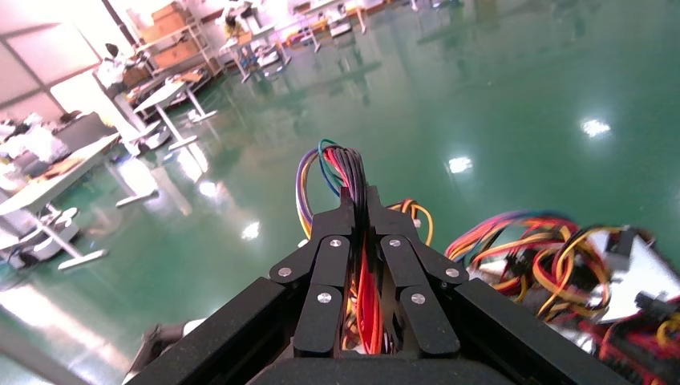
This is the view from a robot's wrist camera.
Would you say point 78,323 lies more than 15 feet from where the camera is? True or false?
False

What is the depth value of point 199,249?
The camera is 8.1 feet from point 199,249.

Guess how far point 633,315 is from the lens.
Point 633,315 sits about 0.8 feet away.

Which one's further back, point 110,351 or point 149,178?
Point 149,178, I'd say.

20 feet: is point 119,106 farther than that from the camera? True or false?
False

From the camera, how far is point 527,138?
The depth is 6.7 feet.

